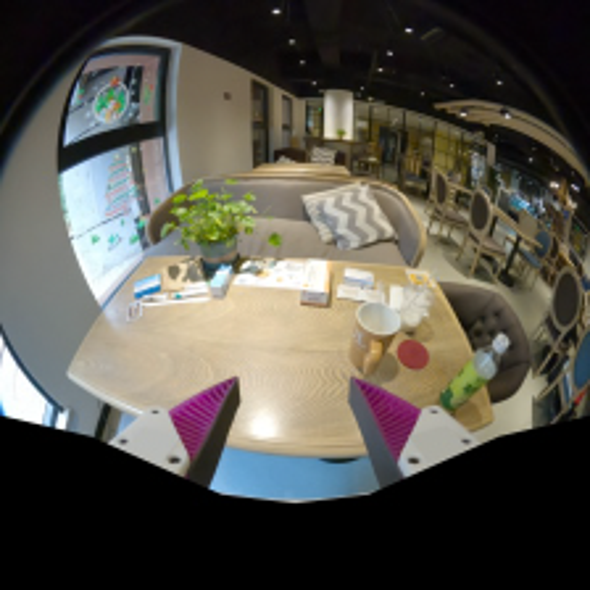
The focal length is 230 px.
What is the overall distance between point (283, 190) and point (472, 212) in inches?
81.47

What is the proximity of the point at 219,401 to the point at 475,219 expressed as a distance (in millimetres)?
2753

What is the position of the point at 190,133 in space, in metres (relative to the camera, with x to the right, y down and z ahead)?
(-0.977, -1.489, 1.558)

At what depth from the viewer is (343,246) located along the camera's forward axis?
1332 millimetres

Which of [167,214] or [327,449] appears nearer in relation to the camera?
[327,449]

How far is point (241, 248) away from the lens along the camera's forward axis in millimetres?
1307

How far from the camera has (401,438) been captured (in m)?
0.075

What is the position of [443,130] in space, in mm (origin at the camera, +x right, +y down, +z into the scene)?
(4015, -4450, 3935)

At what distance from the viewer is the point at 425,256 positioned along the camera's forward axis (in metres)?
2.330

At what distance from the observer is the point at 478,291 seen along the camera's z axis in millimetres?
824

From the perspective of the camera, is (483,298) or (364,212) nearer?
(483,298)

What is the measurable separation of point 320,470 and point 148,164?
232.8 cm

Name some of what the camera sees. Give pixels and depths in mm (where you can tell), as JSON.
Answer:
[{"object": "pale wooden tabletop", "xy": [251, 343], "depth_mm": 522}, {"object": "bright window", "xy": [106, 217]}, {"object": "grey rectangular box", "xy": [317, 280], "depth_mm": 632}, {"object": "clear plastic bottle", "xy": [475, 372]}, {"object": "leafy green plant", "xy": [212, 219], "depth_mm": 620}, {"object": "shallow round dish", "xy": [412, 354], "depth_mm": 495}]

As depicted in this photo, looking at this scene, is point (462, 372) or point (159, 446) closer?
point (159, 446)

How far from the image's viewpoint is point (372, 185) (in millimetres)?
1442

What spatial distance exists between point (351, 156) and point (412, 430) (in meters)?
5.199

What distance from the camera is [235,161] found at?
2640 mm

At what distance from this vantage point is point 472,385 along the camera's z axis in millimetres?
297
